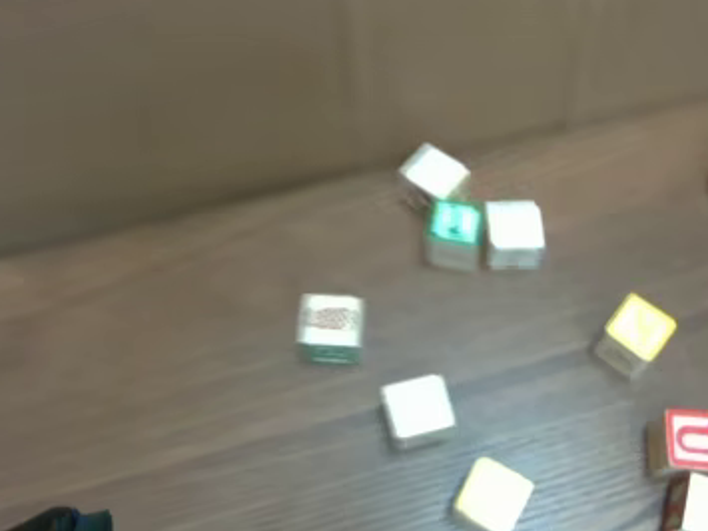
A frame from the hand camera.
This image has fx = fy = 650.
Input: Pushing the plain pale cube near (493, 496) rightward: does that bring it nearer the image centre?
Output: no
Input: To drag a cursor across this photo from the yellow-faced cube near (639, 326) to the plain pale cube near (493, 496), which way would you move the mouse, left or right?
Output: left
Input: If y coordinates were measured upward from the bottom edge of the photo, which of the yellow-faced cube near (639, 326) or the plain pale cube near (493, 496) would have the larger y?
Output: the yellow-faced cube
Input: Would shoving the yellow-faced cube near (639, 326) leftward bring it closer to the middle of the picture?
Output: yes
